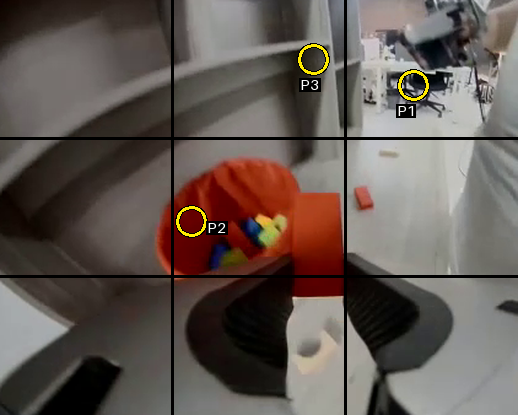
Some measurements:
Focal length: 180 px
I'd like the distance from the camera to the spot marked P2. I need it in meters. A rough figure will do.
0.27 meters

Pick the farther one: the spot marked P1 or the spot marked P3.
the spot marked P1

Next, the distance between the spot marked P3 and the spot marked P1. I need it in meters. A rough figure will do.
2.74 meters

